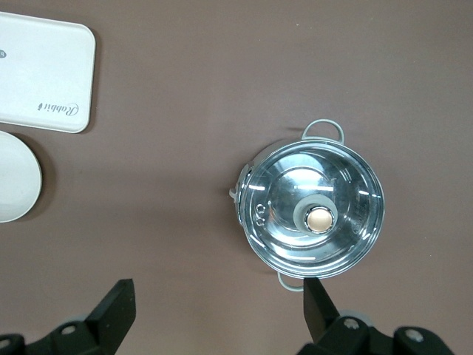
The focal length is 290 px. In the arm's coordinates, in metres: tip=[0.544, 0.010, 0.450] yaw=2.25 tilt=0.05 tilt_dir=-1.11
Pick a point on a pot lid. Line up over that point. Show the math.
Pot lid: pixel (312, 200)
Spot straight below the gripper: (239, 192)
Gap right in the image ≈ 0.116 m
Gap up in the image ≈ -0.005 m
Image right, in the arm's axes = (cos(yaw), sin(yaw)) = (cos(2.25), sin(2.25)) = (-0.628, 0.778)
Image up, in the arm's axes = (-sin(yaw), cos(yaw)) = (-0.778, -0.628)
Move = gap right × image right + gap up × image up = 0.116 × (-0.628, 0.778) + (-0.005) × (-0.778, -0.628) = (-0.069, 0.093) m
Goal = tip + move = (0.544, 0.010) + (-0.069, 0.093) = (0.475, 0.103) m
Length of the move = √((-0.069)² + 0.093²) = 0.116 m
Lined up to begin with (within 0.02 m)? 0.116 ≥ 0.02, so no
